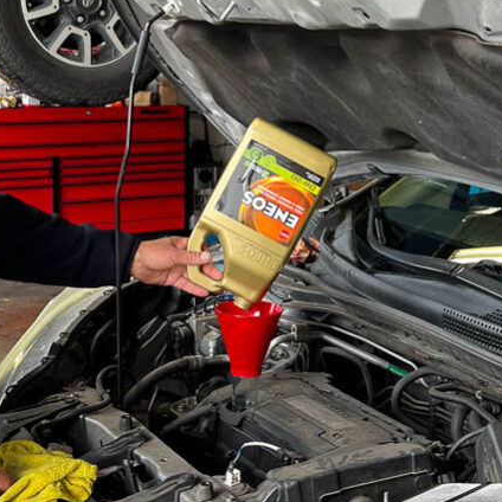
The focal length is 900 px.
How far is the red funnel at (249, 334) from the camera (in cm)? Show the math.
Edges: (258, 301), (258, 376)
True size: about 14.9 cm
Apparent size = 376 - 301 = 75 px
Depth = focal length * true size / apparent size = 900 * 14.9 / 75 = 178.8 cm
